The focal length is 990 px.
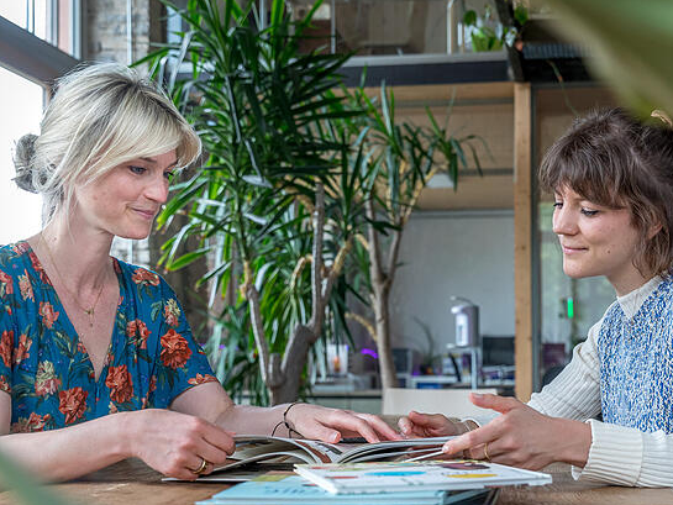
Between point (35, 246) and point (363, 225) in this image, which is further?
point (363, 225)

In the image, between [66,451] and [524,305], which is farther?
[524,305]

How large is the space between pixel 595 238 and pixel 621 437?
540 mm

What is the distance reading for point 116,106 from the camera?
198 centimetres

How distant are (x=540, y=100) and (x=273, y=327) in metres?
3.17

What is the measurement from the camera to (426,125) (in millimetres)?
8564

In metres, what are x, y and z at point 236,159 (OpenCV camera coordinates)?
(-0.42, -0.39, 4.18)

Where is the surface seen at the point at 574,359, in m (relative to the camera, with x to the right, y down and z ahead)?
(0.50, 0.22, 2.05)

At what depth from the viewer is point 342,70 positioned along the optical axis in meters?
7.54

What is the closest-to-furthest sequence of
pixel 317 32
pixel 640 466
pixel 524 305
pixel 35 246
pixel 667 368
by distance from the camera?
pixel 640 466
pixel 667 368
pixel 35 246
pixel 524 305
pixel 317 32

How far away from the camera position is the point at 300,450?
1.50m

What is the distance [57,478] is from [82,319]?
1.87 ft

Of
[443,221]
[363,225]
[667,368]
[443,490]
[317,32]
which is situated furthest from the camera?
[443,221]

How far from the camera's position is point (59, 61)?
6.82 metres

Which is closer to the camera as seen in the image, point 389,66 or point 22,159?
point 22,159

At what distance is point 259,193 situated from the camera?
4.33 meters

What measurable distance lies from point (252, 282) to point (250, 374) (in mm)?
997

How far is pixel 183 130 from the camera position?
2.10m

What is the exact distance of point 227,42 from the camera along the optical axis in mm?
4101

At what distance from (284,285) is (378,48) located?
3.55 metres

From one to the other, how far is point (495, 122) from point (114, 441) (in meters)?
7.60

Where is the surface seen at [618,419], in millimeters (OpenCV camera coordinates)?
(514, 305, 1793)

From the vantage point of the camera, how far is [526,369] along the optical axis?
682cm
